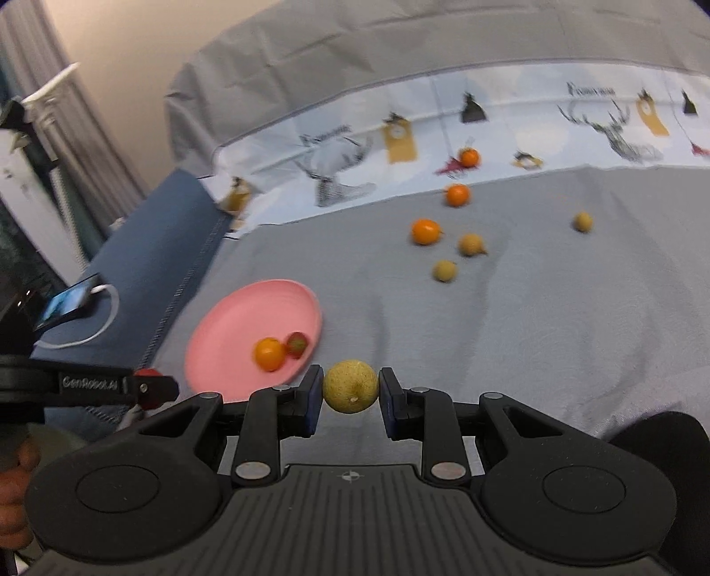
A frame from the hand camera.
camera to the point at (415,98) distance pls
about 57.5 centimetres

Using depth, how far is the point at (336,382) from the point at (227,395)?
about 29.1 centimetres

What's the z-distance of the point at (336,382) from the camera?
about 13.1 centimetres

What's the as-the-crow-flies distance from the point at (415,98) to the point at (478,285)?
about 43.8 centimetres

